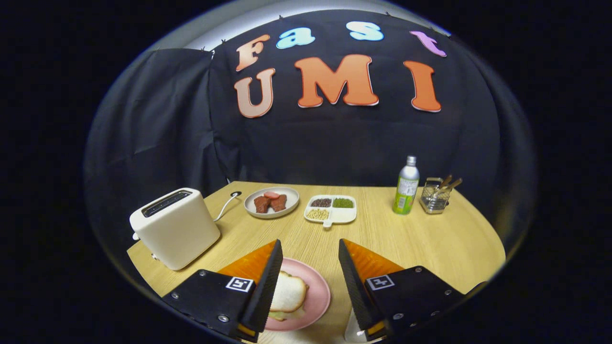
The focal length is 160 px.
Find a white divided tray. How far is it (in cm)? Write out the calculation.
Location: (331, 209)
Opposite edges: (304, 211), (356, 211)
Apparent size = 356 − 304 = 52 px
True size ≈ 16.8 cm
Depth = focal length × true size ÷ apparent size = 160 × 16.8 ÷ 52 = 51.7 cm
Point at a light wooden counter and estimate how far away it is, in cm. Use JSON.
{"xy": [430, 239], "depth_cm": 29.5}
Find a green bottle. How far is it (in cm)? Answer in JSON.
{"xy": [406, 187], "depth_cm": 38.5}
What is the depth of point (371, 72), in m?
0.510
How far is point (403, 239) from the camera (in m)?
0.327
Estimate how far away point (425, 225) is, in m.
0.353
